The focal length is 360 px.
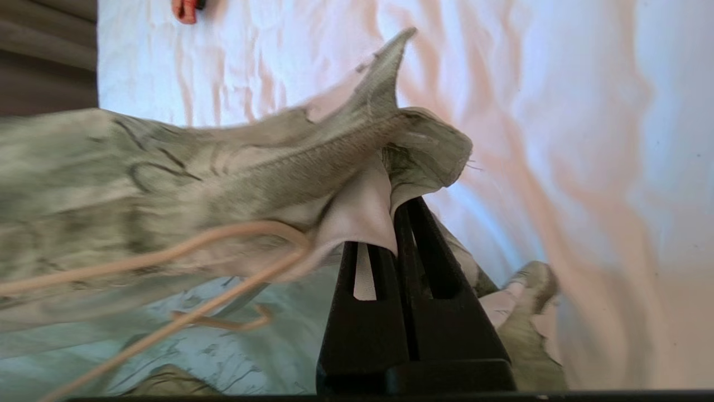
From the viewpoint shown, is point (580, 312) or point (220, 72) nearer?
point (580, 312)

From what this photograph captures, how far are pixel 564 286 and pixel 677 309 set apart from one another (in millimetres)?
54

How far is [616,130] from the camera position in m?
0.213

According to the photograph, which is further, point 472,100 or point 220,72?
point 220,72

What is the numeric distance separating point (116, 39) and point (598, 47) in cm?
81.8

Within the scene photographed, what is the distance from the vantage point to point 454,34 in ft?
0.916

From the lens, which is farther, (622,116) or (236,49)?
(236,49)

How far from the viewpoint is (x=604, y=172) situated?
217mm

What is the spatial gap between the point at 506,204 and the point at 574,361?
10.6cm

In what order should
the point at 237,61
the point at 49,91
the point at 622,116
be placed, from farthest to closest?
the point at 49,91
the point at 237,61
the point at 622,116

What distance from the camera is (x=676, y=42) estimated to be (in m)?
0.196

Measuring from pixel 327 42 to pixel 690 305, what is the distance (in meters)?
0.350

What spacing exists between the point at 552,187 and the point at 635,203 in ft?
0.145

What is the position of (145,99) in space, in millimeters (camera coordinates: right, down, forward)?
(-366, -178, 617)

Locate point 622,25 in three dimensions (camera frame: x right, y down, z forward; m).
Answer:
(0.155, -0.105, 0.211)

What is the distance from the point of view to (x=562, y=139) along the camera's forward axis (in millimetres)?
231

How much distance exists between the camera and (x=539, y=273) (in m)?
0.236

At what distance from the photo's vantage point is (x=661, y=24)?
7.88 inches

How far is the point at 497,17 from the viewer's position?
25.9cm

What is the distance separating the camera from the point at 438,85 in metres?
0.287

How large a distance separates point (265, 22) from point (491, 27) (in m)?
0.285

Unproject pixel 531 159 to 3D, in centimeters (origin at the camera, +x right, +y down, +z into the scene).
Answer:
(11.6, -2.9, 24.2)

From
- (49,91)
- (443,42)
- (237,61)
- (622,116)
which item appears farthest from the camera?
(49,91)
